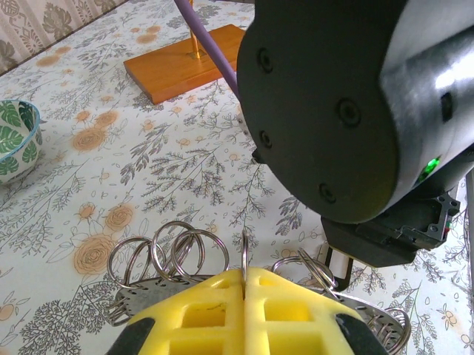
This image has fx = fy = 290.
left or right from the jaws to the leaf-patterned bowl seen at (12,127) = Left
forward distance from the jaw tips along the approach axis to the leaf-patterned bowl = 27.6 cm
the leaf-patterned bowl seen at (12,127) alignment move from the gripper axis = Left: 28.5 cm, then down: 2.7 cm
